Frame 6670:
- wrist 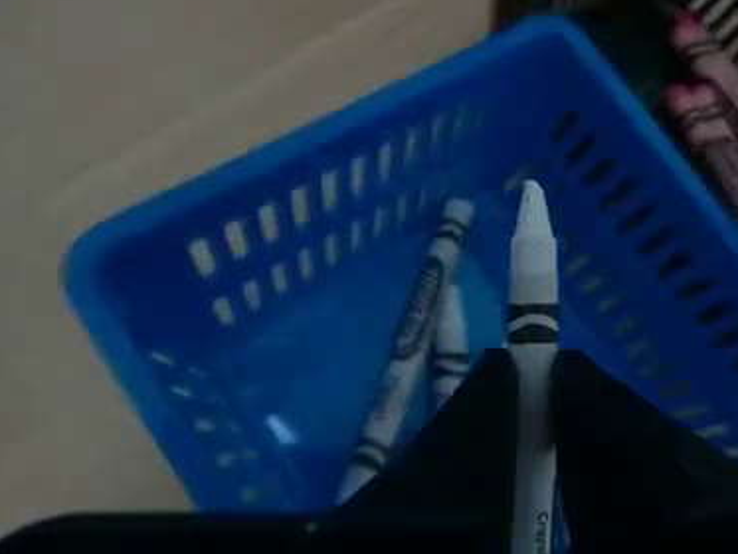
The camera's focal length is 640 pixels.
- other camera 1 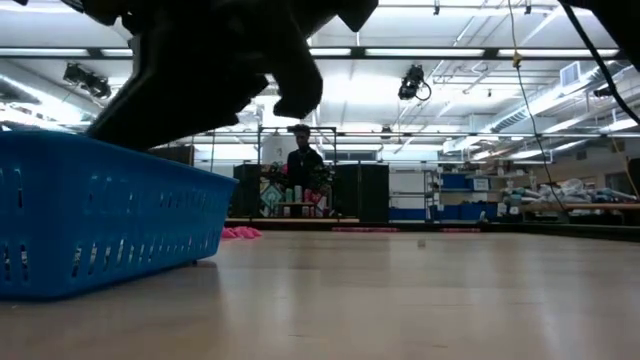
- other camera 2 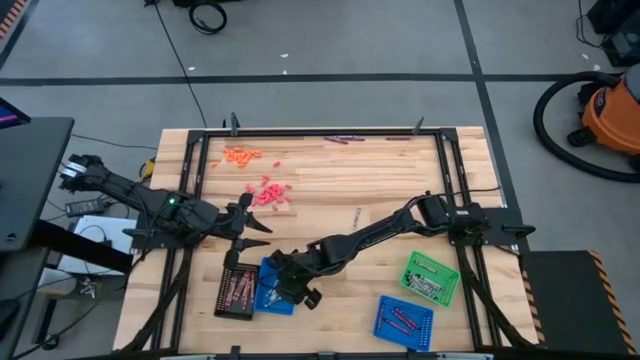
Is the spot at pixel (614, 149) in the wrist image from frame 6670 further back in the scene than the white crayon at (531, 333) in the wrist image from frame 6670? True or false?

true

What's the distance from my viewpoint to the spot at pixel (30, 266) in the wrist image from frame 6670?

163 mm

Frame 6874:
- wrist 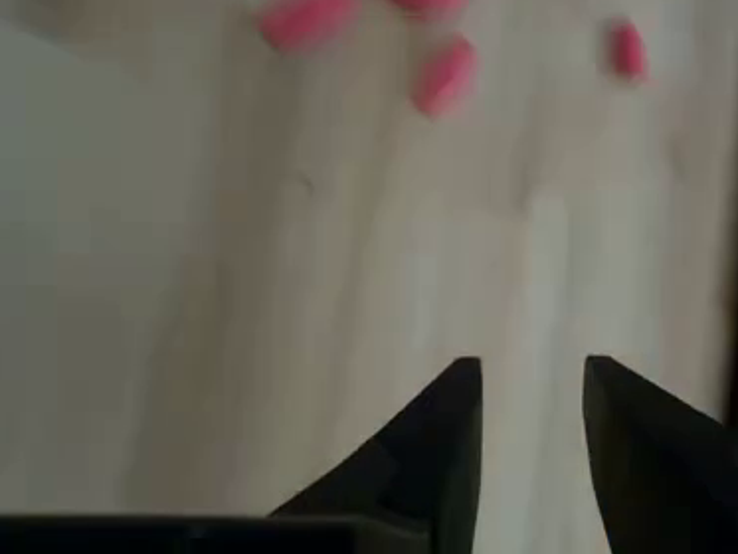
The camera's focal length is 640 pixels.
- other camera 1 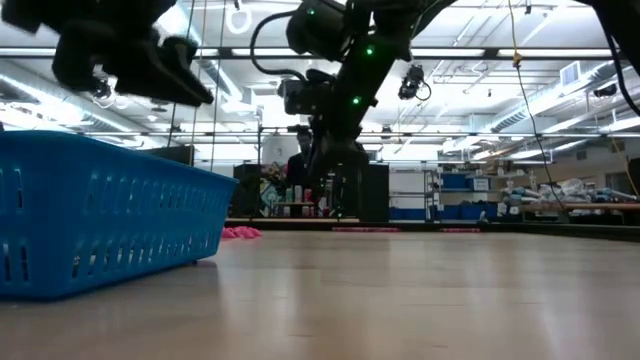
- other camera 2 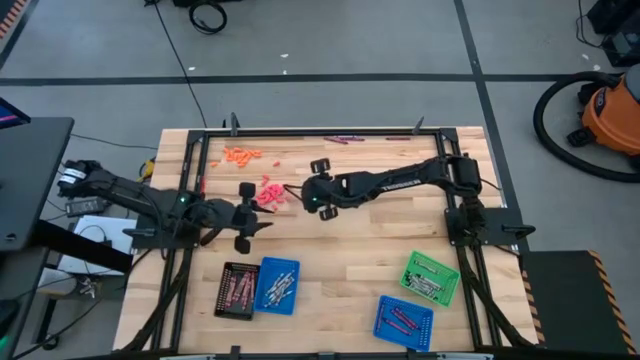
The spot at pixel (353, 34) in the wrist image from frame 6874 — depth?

194 mm

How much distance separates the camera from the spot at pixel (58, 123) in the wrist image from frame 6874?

157 mm

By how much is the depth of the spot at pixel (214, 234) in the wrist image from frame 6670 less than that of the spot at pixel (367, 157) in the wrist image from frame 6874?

74 mm

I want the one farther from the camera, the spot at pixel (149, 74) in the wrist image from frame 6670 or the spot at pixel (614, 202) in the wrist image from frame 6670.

the spot at pixel (149, 74) in the wrist image from frame 6670

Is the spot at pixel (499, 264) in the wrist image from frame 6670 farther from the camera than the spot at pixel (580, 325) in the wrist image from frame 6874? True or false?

false

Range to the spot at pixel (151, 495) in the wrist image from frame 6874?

170 mm

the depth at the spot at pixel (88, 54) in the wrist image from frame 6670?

182 mm

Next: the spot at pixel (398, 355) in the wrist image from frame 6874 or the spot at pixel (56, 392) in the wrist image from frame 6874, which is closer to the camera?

the spot at pixel (56, 392) in the wrist image from frame 6874

